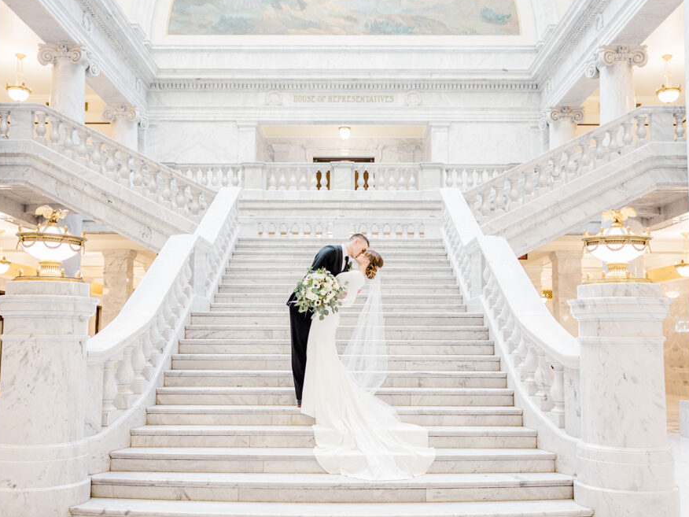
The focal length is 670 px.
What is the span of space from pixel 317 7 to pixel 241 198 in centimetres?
856

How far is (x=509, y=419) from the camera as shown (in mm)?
6377

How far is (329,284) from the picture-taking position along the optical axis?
6207 millimetres

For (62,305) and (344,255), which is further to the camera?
(344,255)

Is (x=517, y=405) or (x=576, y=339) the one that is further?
(x=517, y=405)

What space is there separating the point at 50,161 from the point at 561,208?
347 inches

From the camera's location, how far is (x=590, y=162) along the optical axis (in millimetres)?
12107

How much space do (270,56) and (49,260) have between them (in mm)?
16577

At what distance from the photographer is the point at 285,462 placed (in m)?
5.58

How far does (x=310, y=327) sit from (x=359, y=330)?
61 cm

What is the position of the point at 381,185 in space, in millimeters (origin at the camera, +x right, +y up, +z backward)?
(902, 1804, -16592)

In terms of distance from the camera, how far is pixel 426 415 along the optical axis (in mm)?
6385

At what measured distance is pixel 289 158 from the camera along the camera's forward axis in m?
23.2

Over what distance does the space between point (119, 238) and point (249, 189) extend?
3936 millimetres

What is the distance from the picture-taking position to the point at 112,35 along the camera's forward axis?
16619mm

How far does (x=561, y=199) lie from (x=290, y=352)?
6436mm

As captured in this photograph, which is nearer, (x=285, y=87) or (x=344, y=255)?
(x=344, y=255)

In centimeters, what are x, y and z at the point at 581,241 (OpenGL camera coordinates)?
(598, 42, -1697)

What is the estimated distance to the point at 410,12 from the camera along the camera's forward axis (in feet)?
68.5

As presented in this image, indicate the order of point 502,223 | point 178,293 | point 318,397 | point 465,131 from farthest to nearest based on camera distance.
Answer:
point 465,131
point 502,223
point 178,293
point 318,397

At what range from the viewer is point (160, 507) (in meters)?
4.95

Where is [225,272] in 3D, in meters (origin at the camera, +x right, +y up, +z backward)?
(-1.87, -0.22, -10.58)

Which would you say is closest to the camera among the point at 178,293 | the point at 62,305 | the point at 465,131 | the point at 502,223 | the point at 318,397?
the point at 62,305
